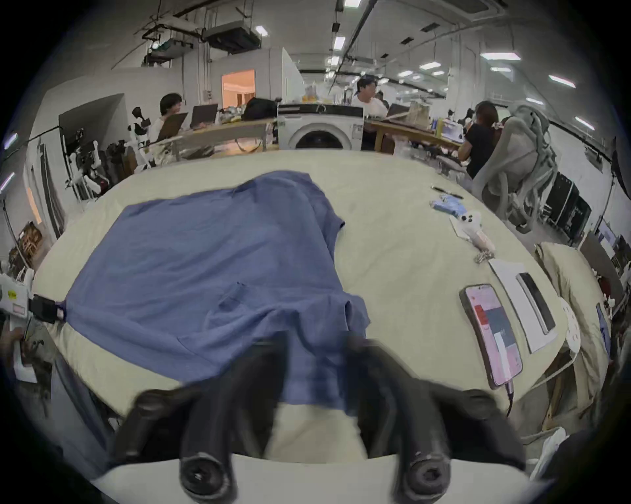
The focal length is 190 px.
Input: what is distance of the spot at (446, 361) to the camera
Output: 15.5 centimetres, roughly.
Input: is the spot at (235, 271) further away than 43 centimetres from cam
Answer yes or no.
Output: No.
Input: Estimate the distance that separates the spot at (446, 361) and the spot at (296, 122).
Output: About 136.4 centimetres, straight-line.
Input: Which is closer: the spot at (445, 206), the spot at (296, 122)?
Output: Going with the spot at (445, 206).
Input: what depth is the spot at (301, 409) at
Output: Close to 13.0 centimetres.
